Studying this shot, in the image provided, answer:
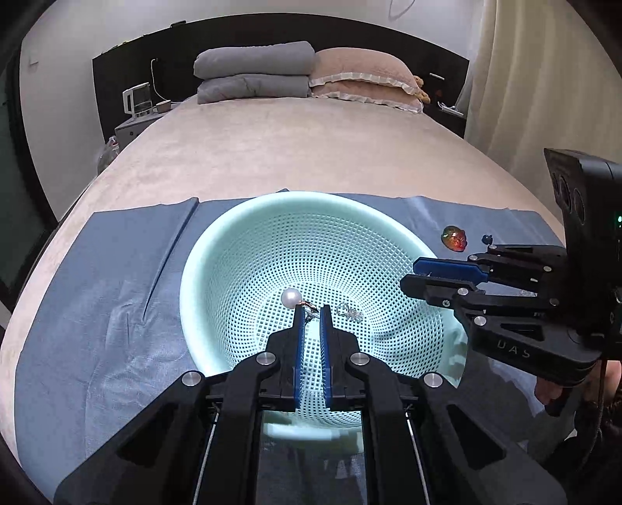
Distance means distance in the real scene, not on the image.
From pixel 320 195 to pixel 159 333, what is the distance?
0.210m

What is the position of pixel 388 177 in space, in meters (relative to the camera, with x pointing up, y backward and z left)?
(0.151, -0.449, -0.159)

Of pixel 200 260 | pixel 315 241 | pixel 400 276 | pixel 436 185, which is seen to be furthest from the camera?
pixel 436 185

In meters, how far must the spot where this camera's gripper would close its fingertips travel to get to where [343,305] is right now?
0.107

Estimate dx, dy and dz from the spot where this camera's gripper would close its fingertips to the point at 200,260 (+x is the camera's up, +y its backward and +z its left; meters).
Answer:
(0.029, -0.016, 0.072)

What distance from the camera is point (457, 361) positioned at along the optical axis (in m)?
0.133

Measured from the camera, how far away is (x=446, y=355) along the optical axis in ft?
0.467

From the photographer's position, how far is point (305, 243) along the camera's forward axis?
0.764 feet

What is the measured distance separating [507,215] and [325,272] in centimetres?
49.2

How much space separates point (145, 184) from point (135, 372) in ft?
1.256

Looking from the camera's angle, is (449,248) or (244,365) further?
(449,248)

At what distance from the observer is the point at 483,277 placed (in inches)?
5.36

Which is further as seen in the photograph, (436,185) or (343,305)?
(436,185)

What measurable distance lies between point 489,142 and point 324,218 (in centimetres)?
168.6

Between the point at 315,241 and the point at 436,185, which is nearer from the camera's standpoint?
the point at 315,241

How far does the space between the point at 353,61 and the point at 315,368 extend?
1.447 metres

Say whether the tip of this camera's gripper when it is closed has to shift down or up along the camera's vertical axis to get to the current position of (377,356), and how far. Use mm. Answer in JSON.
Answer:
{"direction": "down", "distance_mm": 60}

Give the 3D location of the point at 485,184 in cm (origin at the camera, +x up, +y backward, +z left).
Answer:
(19.4, -52.6, -49.8)

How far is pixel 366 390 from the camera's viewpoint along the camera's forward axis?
0.065 m

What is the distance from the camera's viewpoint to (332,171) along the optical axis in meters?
0.441

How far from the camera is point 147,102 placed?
104.7cm

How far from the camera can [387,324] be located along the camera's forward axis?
210mm

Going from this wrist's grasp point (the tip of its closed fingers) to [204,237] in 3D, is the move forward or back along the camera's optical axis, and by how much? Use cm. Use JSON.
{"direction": "forward", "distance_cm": 2.9}

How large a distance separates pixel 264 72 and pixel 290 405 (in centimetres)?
133.4

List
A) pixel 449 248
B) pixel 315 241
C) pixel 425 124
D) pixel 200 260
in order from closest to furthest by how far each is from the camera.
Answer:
pixel 200 260 < pixel 315 241 < pixel 449 248 < pixel 425 124

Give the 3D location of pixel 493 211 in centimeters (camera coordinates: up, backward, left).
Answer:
(9.1, -41.6, -41.0)

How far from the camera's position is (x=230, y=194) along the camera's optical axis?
365 millimetres
